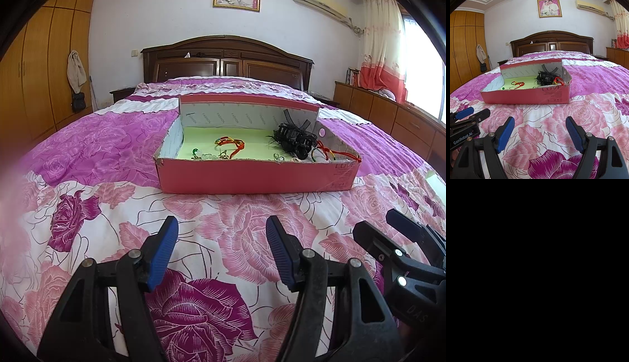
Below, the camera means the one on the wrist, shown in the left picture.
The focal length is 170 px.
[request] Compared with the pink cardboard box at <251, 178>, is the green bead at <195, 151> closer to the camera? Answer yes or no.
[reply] no
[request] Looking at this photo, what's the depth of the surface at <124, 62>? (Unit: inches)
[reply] 58.8 inches
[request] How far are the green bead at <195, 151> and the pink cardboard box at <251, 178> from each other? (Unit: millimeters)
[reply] 129 millimeters
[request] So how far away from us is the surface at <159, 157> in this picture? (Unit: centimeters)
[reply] 17.3 centimeters
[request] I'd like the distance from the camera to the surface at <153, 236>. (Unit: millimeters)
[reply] 91 millimeters
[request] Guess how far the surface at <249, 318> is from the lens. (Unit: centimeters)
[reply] 8.5 centimeters
